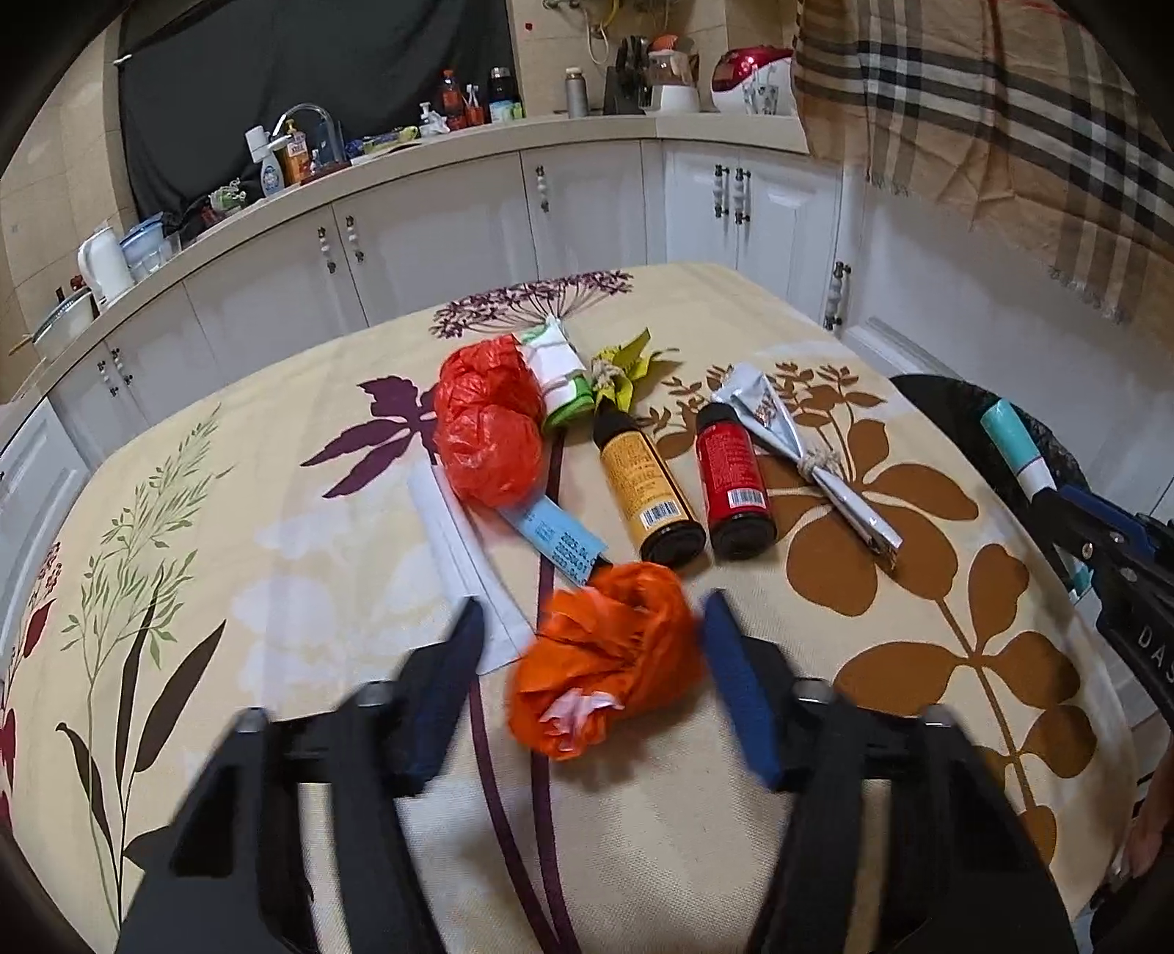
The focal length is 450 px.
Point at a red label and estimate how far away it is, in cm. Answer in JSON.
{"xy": [734, 481], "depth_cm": 15.3}
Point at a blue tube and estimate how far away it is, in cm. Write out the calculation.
Position in the image: (563, 539)
Opposite edges: (537, 552), (570, 515)
Size in pixels = √((570 − 537)² + (552 − 515)²) = 50 px
Actual size ≈ 1.8 cm
Distance = focal length × actual size ÷ size in pixels = 450 × 1.8 ÷ 50 = 16.2 cm
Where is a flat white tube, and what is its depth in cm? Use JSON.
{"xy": [463, 551], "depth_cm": 16.5}
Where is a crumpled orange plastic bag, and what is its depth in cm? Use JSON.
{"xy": [604, 660], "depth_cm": 10.6}
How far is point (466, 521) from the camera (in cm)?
17.3
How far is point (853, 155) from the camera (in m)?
0.398
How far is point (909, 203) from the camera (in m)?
0.389
